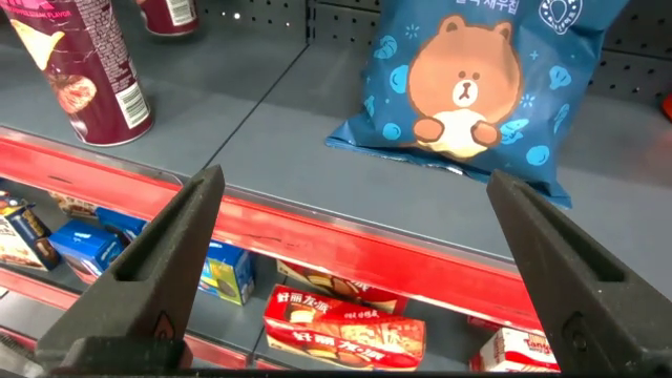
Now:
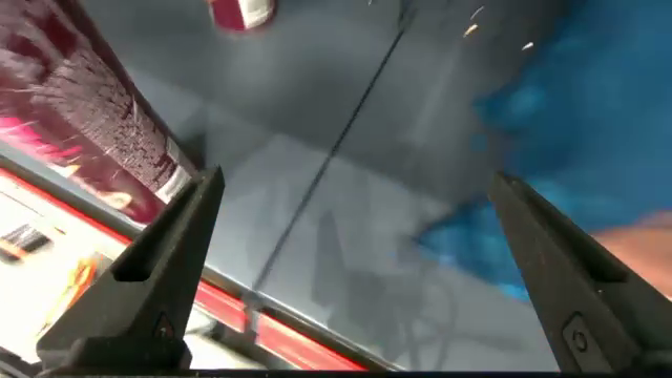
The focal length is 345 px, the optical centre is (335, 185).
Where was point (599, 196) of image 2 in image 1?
[412, 33]
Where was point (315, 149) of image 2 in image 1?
[245, 100]
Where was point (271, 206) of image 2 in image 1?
[211, 131]
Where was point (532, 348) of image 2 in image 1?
[421, 190]
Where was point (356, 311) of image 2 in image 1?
[283, 181]
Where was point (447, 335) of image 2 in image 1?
[356, 188]
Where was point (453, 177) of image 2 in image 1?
[351, 109]
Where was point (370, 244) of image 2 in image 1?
[291, 145]
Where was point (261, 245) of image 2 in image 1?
[203, 151]
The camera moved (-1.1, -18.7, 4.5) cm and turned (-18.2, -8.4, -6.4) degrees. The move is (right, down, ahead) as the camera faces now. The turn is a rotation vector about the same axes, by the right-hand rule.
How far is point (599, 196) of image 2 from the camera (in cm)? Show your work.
In image 1: (412, 33)
Lens distortion: small
With the camera's turn undone = (412, 33) rotated by (18.2, 8.4, 6.4) degrees = (522, -123)
Parallax in y = -123 − 196 = -319 px
Pixels from centre = -123 − 185 = -308 px
Depth = (focal length × move down − pixels from centre × move ahead) / parallax = (345 × (-18.7) − (-308) × 4.5) / (-319) = (-6451.5 − (-1386)) / (-319) = -5065.5 / (-319) = 15.9 cm
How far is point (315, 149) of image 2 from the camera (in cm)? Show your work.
In image 1: (245, 100)
Lens distortion: small
With the camera's turn undone = (245, 100) rotated by (18.2, 8.4, 6.4) degrees = (306, -35)
Parallax in y = -35 − 149 = -184 px
Pixels from centre = -35 − 185 = -220 px
Depth = (focal length × move down − pixels from centre × move ahead) / parallax = (345 × (-18.7) − (-220) × 4.5) / (-184) = (-6451.5 − (-990)) / (-184) = -5461.5 / (-184) = 29.7 cm
